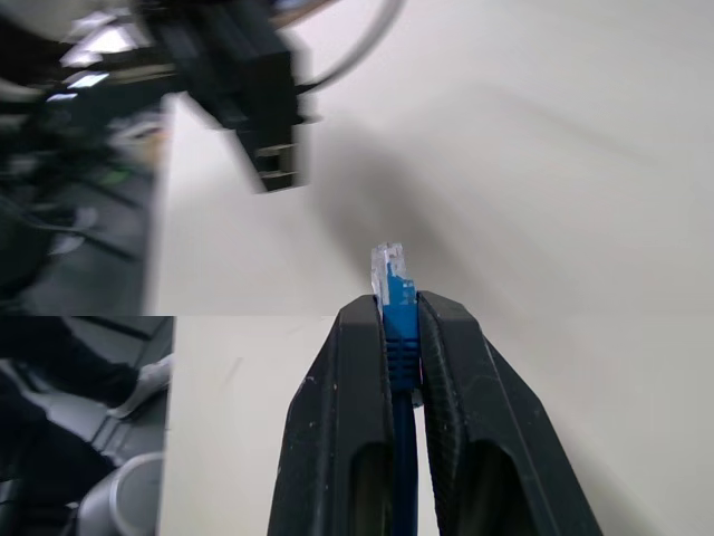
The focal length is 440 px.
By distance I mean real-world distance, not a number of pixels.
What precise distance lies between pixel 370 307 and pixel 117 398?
53.89 inches

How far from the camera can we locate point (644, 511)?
0.415 ft

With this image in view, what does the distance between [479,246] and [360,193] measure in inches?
3.57

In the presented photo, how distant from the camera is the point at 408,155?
0.933 ft

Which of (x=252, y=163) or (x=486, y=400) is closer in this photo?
(x=486, y=400)

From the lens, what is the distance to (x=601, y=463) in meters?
0.14

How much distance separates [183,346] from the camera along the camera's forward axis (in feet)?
0.82

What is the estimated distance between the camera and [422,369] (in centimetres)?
7.9

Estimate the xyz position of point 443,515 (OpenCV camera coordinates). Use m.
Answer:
(0.014, 0.037, 0.066)

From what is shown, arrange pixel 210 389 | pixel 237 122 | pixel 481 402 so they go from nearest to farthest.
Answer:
pixel 481 402
pixel 237 122
pixel 210 389

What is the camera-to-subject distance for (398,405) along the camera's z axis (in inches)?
3.21

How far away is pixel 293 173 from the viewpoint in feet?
0.56

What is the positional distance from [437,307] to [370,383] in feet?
0.08

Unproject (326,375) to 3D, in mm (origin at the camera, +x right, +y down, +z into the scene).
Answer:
(-4, 17, 70)

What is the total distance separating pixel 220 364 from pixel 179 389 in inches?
0.99

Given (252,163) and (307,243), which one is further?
(307,243)

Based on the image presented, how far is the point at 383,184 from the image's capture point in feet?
0.90

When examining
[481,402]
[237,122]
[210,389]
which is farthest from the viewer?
[210,389]

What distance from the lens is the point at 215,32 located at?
5.41 inches

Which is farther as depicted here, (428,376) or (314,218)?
(314,218)

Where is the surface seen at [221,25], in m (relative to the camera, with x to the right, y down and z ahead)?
(-0.041, -0.075, 0.136)

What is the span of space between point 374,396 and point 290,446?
0.046ft

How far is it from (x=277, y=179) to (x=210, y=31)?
5.5cm
